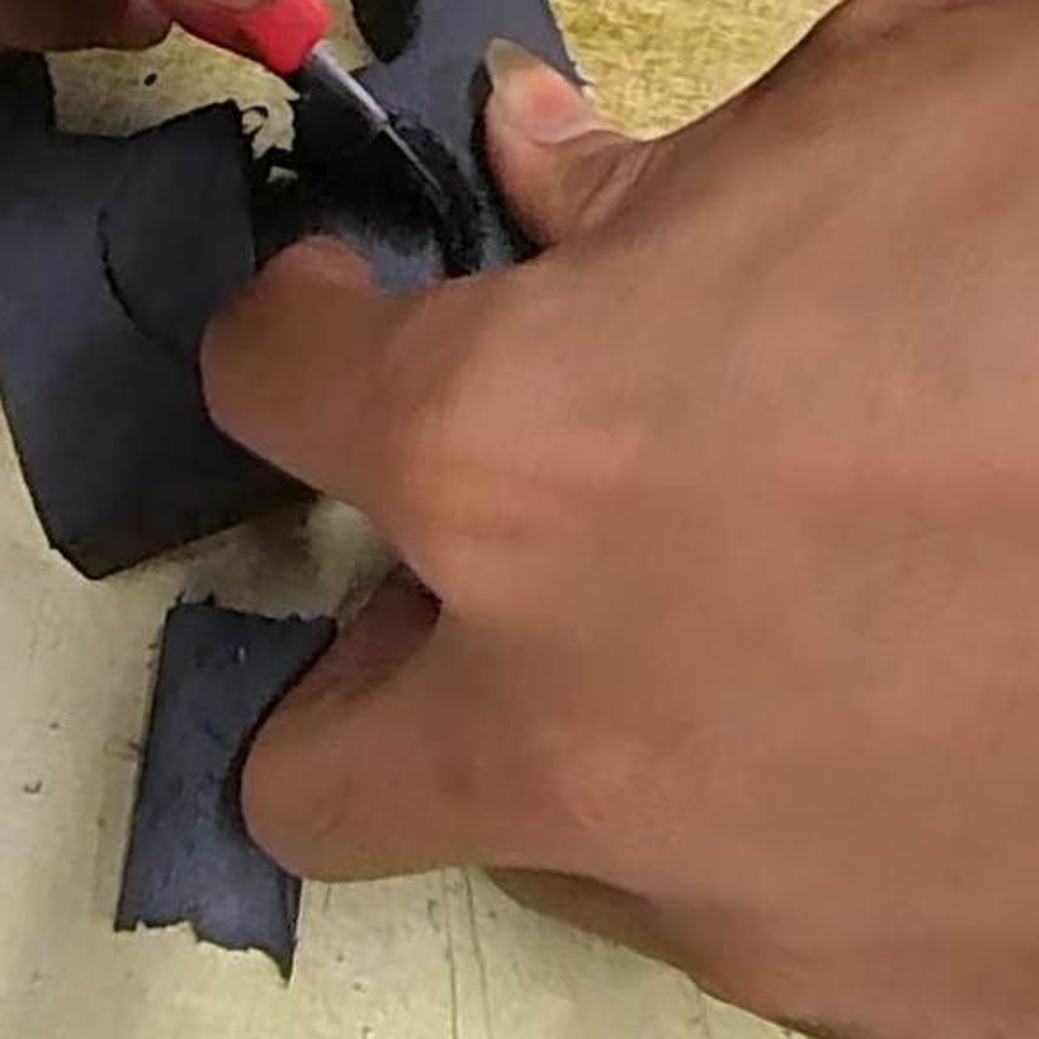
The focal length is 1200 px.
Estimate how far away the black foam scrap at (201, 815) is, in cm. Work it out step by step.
Edges: (256, 612), (204, 943)
True span: about 4.0 cm
Apparent span = sqrt((256 - 204)^2 + (943 - 612)^2) = 335 px
Depth = focal length * true span / apparent span = 1200 * 4.0 / 335 = 14.3 cm
